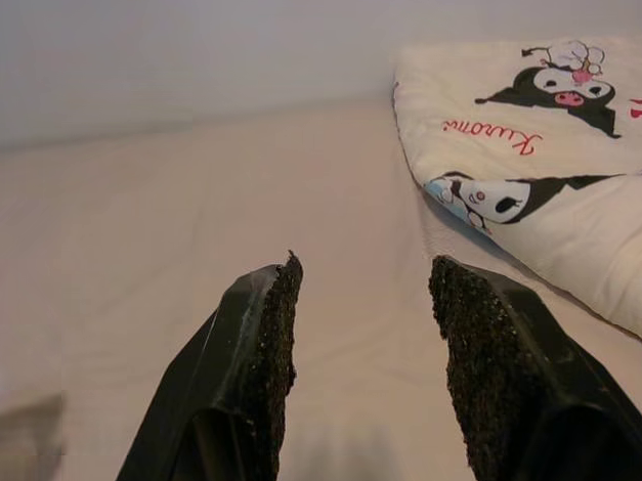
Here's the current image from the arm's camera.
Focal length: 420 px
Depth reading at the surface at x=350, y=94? 34.2 inches.
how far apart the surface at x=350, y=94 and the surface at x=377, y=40 4.5 inches.
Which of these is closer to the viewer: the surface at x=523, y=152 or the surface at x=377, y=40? The surface at x=523, y=152.
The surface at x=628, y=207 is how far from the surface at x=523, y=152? 7.8 inches.
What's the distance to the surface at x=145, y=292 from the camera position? 21.7 inches.
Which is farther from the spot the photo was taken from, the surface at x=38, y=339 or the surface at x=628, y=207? The surface at x=38, y=339.
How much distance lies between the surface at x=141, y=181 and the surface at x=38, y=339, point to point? 13.4 inches.
